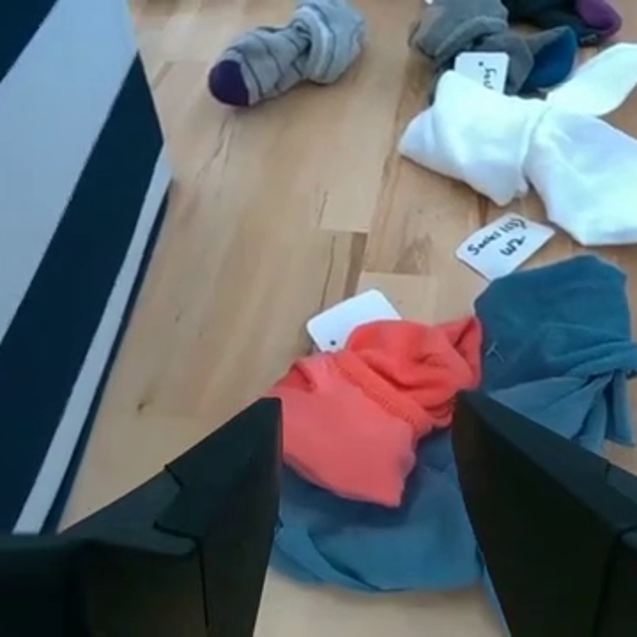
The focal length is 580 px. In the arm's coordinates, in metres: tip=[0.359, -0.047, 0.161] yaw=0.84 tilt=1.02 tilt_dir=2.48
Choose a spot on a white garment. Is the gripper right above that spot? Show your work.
White garment: pixel (629, 195)
Where the gripper would land: (392, 611)
Error right in the picture ≈ 0.151 m
Error up in the picture ≈ 0.206 m
Picture right, in the arm's axes = (cos(yaw), sin(yaw)) = (cos(0.84), sin(0.84)) = (0.667, 0.745)
Picture up, in the arm's axes = (-sin(yaw), cos(yaw)) = (-0.745, 0.667)
Move = error right × picture right + error up × picture up = 0.151 × (0.667, 0.745) + 0.206 × (-0.745, 0.667) = (-0.053, 0.250) m
New position = tip + move = (0.359, -0.047) + (-0.053, 0.250) = (0.306, 0.203) m
Length of the move = √((-0.053)² + 0.250²) = 0.256 m
Lined up (within 0.02 m)? 0.256 ≥ 0.02, so no
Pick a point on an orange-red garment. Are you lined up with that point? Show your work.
Orange-red garment: pixel (365, 395)
Where the gripper would land: (392, 611)
Error right in the picture ≈ -0.004 m
Error up in the picture ≈ 0.077 m
Picture right, in the arm's axes = (cos(yaw), sin(yaw)) = (cos(0.84), sin(0.84)) = (0.667, 0.745)
Picture up, in the arm's axes = (-sin(yaw), cos(yaw)) = (-0.745, 0.667)
Move = error right × picture right + error up × picture up = -0.004 × (0.667, 0.745) + 0.077 × (-0.745, 0.667) = (-0.060, 0.048) m
New position = tip + move = (0.359, -0.047) + (-0.060, 0.048) = (0.299, 0.001) m
Length of the move = √((-0.060)² + 0.048²) = 0.077 m
Lined up (within 0.02 m)? 0.077 ≥ 0.02, so no
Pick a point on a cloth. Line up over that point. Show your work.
Cloth: pixel (291, 53)
Where the gripper would land: (392, 611)
Error right in the picture ≈ -0.046 m
Error up in the picture ≈ 0.371 m
Picture right, in the arm's axes = (cos(yaw), sin(yaw)) = (cos(0.84), sin(0.84)) = (0.667, 0.745)
Picture up, in the arm's axes = (-sin(yaw), cos(yaw)) = (-0.745, 0.667)
Move = error right × picture right + error up × picture up = -0.046 × (0.667, 0.745) + 0.371 × (-0.745, 0.667) = (-0.307, 0.213) m
New position = tip + move = (0.359, -0.047) + (-0.307, 0.213) = (0.052, 0.166) m
Length of the move = √((-0.307)² + 0.213²) = 0.374 m
Lined up already (within 0.02 m)? 0.374 ≥ 0.02, so no
